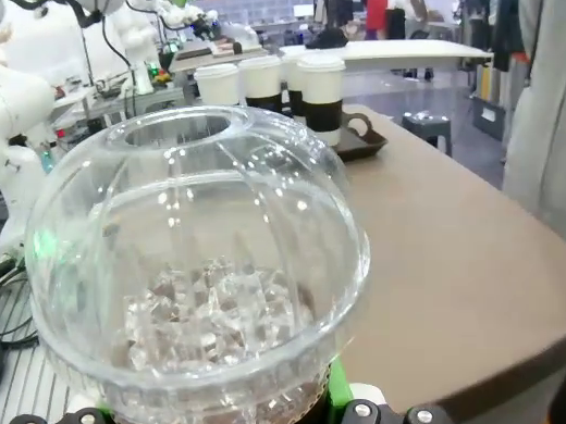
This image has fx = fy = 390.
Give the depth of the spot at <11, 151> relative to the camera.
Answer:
Roughly 0.644m from the viewpoint.
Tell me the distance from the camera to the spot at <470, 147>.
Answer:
3.020m or so.
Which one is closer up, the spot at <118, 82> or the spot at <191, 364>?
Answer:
The spot at <191, 364> is nearer the lens.
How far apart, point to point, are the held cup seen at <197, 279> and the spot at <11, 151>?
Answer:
It comes to 0.767m.
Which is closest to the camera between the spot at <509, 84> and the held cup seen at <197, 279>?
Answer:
It's the held cup seen at <197, 279>.
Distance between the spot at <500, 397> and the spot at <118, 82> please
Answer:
Straight line: 2.809m.
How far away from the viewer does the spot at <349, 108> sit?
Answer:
It's roughly 1.003m from the lens.
